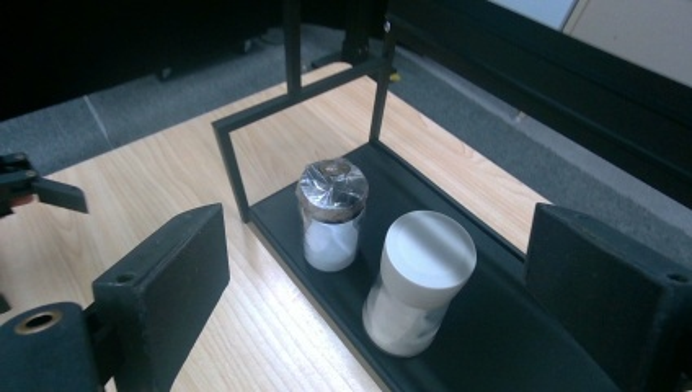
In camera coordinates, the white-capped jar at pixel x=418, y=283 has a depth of 241 millimetres.
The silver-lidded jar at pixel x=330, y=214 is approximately 60 millimetres in width.
